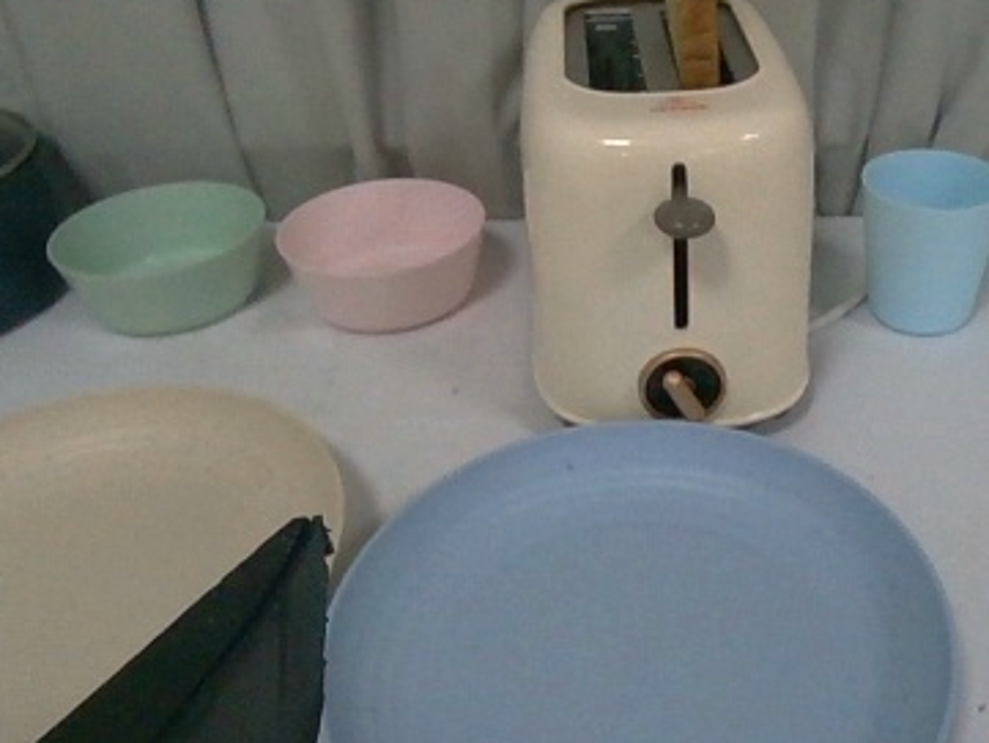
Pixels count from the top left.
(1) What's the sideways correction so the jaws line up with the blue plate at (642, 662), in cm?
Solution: left 0.8 cm
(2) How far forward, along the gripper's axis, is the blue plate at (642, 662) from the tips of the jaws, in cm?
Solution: 20.4 cm
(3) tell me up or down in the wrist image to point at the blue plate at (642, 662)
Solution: down
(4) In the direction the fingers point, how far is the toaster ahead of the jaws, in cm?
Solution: 33.2 cm
